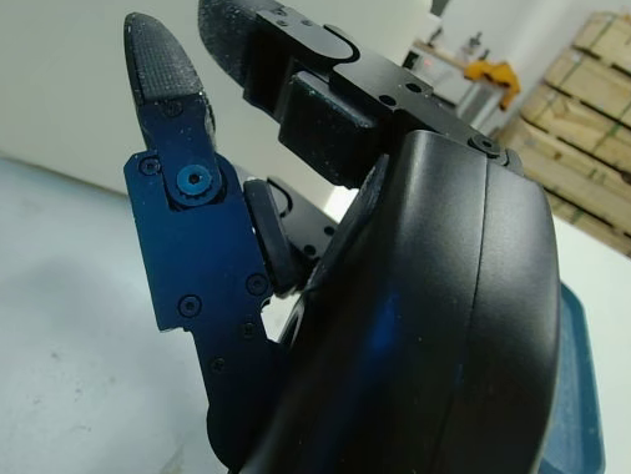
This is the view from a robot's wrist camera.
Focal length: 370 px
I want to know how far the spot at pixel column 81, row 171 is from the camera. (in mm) 192 mm
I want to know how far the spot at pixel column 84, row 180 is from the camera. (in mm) 197 mm
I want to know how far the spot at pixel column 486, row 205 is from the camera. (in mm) 66 mm
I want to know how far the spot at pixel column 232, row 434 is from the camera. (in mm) 71 mm
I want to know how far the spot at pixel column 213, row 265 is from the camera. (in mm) 71 mm
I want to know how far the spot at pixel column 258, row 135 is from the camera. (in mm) 190 mm
